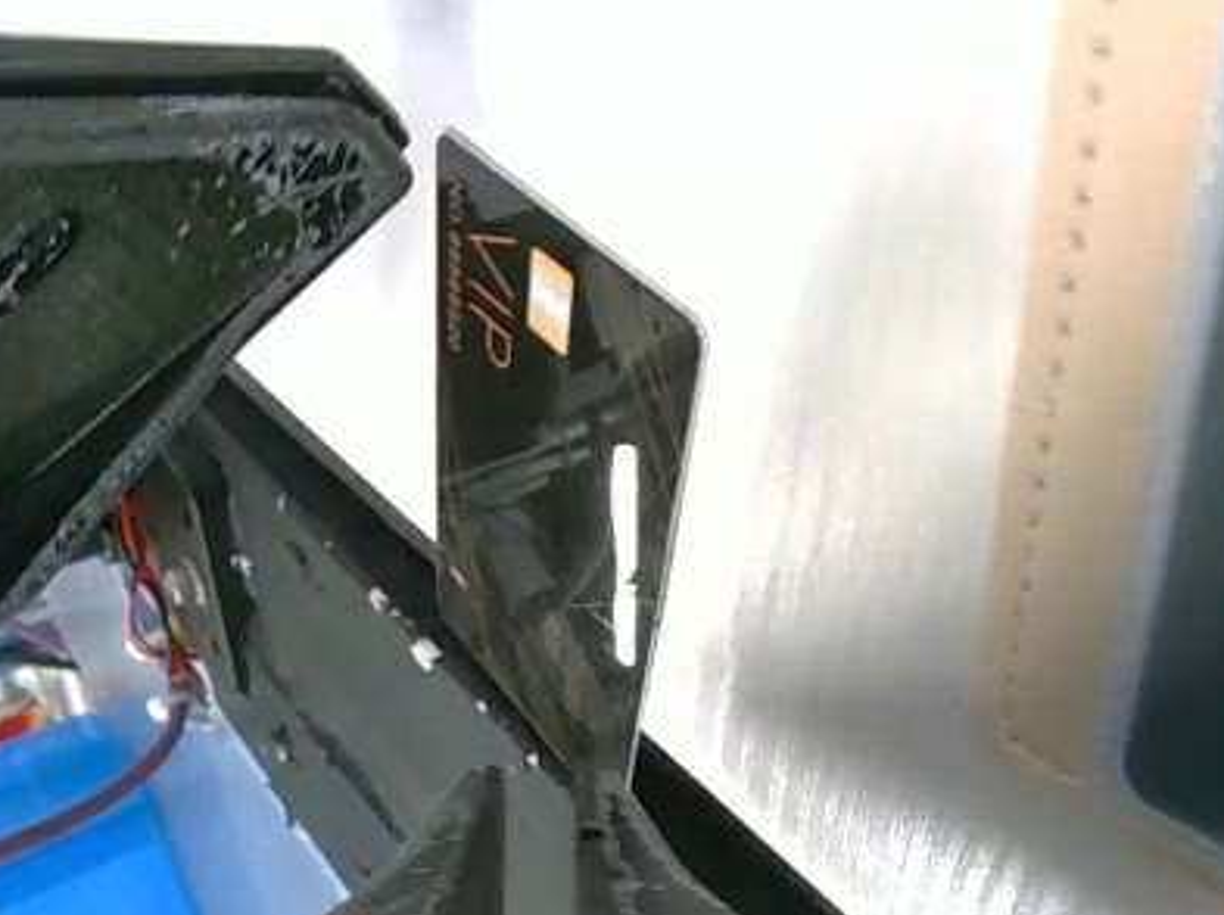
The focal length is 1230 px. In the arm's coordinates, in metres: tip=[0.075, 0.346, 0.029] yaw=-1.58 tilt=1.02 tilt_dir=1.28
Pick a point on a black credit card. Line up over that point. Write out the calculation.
Black credit card: pixel (562, 459)
Going straight down, the gripper lands at: (677, 730)
Offset right in the image ~ -0.025 m
Offset up in the image ~ 0.029 m
Image right, in the arm's axes = (cos(yaw), sin(yaw)) = (cos(-1.58), sin(-1.58)) = (-0.009, -1.000)
Image up, in the arm's axes = (-sin(yaw), cos(yaw)) = (1.000, -0.009)
Move = offset right * image right + offset up * image up = -0.025 * (-0.009, -1.000) + 0.029 * (1.000, -0.009) = (0.029, 0.025) m
Target = tip + move = (0.075, 0.346) + (0.029, 0.025) = (0.104, 0.371) m
Length of the move = sqrt(0.029**2 + 0.025**2) = 0.038 m
Lined up already (within 0.02 m)? 0.038 >= 0.02, so no
